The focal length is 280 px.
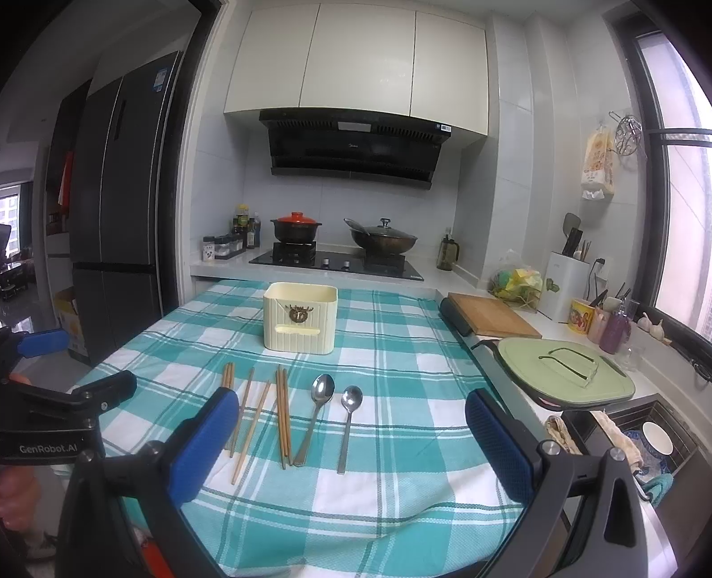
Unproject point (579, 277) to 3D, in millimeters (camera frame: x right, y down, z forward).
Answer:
(816, -59, 759)

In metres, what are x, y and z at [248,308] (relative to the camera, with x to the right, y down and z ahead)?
(-0.328, 0.056, 0.797)

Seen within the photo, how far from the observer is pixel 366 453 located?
1.115ft

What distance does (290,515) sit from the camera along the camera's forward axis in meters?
0.223

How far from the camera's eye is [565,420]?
0.962 feet

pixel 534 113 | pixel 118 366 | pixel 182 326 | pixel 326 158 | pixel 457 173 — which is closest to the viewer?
pixel 118 366

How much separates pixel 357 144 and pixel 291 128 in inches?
13.43

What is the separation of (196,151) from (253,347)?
0.887 m

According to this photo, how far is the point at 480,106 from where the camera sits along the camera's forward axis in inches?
39.31

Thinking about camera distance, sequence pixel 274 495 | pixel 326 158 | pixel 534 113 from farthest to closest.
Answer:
pixel 326 158 > pixel 534 113 > pixel 274 495

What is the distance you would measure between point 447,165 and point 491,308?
1.021 m

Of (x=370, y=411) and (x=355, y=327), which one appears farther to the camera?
(x=355, y=327)

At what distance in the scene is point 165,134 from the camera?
0.794 m

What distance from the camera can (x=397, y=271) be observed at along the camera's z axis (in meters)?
1.227

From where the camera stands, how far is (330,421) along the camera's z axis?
39.9 cm

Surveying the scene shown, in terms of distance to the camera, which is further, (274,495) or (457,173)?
(457,173)

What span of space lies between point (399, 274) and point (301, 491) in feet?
3.273

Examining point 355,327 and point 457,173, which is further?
point 457,173

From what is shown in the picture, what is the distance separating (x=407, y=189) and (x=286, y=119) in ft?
2.529

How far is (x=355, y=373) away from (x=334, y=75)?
1.242 meters

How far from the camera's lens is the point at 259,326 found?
27.00 inches

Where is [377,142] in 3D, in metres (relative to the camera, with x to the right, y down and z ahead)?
(0.109, -0.738, 1.243)

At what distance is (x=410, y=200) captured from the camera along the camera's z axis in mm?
1502
